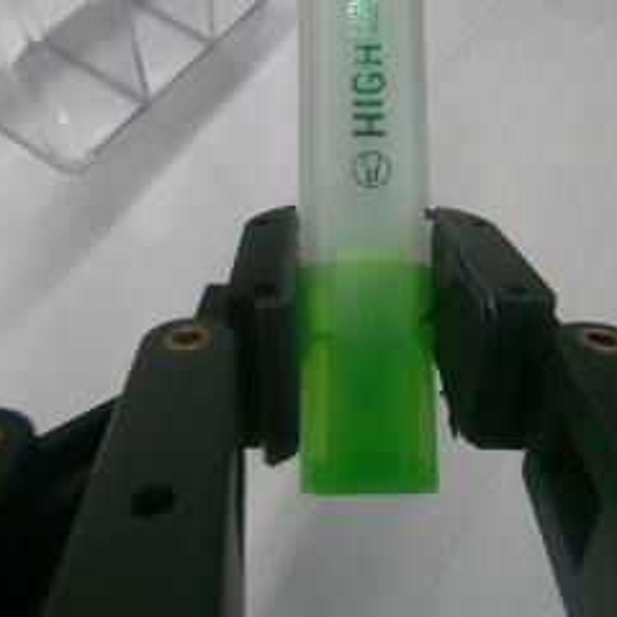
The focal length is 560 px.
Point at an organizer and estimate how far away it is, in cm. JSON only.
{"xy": [91, 78], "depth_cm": 18.9}
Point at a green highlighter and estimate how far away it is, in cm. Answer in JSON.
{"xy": [366, 194], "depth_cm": 9.4}
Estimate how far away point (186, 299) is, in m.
0.191
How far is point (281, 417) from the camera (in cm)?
8.0
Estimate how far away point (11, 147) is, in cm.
20.8
